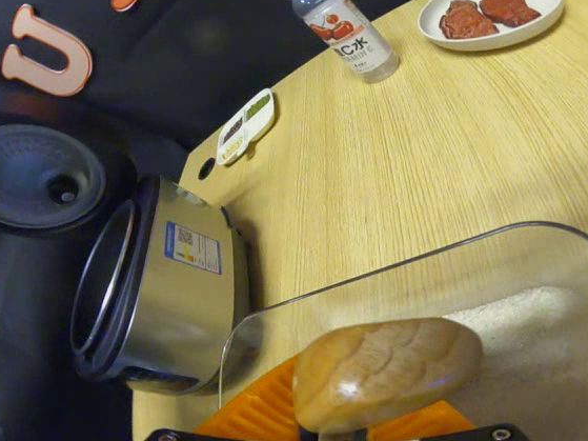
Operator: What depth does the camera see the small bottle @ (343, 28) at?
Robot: Approx. 319 millimeters
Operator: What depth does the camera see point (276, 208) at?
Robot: Approx. 411 millimeters
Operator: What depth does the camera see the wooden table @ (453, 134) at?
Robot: Approx. 268 millimeters
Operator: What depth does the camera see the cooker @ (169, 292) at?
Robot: Approx. 248 millimeters
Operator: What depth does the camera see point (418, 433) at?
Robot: Approx. 74 millimeters
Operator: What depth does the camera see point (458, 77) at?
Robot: Approx. 293 millimeters
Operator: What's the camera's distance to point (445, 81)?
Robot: Approx. 306 millimeters
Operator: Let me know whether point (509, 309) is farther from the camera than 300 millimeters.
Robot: No
